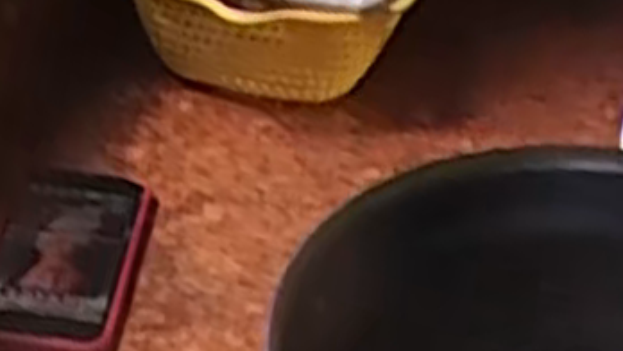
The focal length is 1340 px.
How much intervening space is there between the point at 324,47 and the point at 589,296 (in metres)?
0.213

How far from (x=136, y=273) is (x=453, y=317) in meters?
0.154

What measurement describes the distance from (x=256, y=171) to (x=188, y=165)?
1.45 inches

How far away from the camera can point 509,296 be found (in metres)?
0.601

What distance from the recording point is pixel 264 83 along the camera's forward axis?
767mm

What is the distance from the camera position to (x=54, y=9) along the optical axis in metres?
0.736

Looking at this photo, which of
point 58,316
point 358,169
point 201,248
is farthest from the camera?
point 358,169

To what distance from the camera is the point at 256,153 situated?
2.417 feet

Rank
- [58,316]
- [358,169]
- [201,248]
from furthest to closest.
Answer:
[358,169], [201,248], [58,316]

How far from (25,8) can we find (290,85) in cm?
15.4

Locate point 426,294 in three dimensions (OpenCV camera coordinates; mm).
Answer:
(50, 52, 583)

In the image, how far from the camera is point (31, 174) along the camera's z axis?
2.207 ft

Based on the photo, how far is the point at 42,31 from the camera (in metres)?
0.730

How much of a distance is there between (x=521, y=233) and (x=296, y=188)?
0.155 meters

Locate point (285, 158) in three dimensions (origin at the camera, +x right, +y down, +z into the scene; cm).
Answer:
(-1.4, -0.9, 73.8)

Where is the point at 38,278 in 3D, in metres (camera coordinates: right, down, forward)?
(-0.125, 0.047, 0.613)

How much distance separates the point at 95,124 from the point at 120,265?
0.394 ft

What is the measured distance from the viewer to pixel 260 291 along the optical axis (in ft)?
2.107

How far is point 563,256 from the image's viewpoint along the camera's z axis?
0.613m

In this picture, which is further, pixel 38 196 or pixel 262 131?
pixel 262 131

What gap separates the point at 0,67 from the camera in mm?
702

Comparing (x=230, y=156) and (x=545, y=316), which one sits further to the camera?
(x=230, y=156)

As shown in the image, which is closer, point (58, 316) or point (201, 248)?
point (58, 316)
